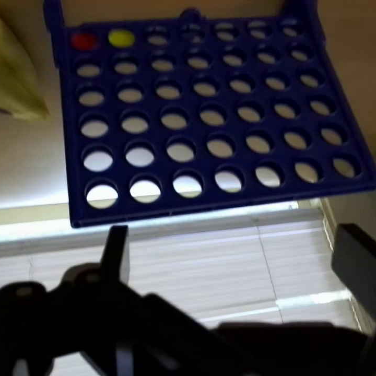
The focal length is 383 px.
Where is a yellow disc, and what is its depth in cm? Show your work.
Location: (121, 37)
Edges: (108, 38), (135, 38)
Apparent size = 135 - 108 = 27 px
Real size: about 2.5 cm
Distance from the camera = focal length * real size / apparent size = 383 * 2.5 / 27 = 35.5 cm
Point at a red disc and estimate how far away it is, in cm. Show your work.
Location: (84, 40)
Edges: (71, 42), (97, 42)
Apparent size = 97 - 71 = 26 px
Real size: about 2.4 cm
Distance from the camera = focal length * real size / apparent size = 383 * 2.4 / 26 = 35.4 cm
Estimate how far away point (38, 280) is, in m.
0.775
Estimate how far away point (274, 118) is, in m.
0.339
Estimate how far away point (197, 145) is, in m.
0.321
